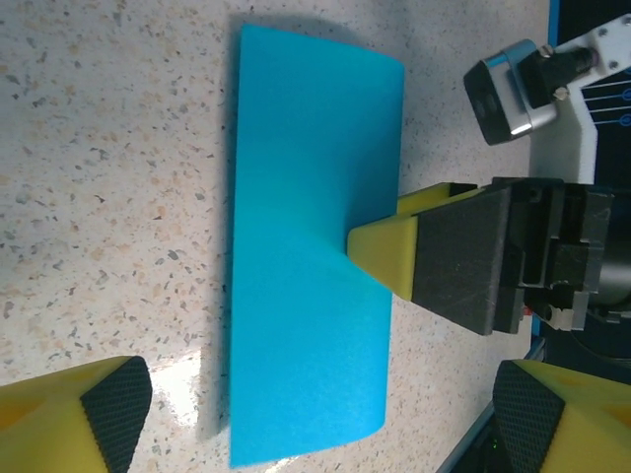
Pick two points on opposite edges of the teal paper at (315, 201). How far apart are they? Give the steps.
Physical span ≈ 19.6 cm
Edges: (306, 452), (322, 41)
Span in the image = √((322 − 306)² + (452 − 41)²) = 411 px
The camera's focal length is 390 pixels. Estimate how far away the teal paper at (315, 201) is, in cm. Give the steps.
Distance from the camera = focal length × physical span / span in the image = 390 × 19.6 / 411 = 18.6 cm
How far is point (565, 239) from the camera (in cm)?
15.2
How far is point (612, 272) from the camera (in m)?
0.17
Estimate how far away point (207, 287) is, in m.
0.17
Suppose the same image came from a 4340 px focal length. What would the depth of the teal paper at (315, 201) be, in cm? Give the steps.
Distance from the camera = focal length × physical span / span in the image = 4340 × 19.6 / 411 = 207.0 cm
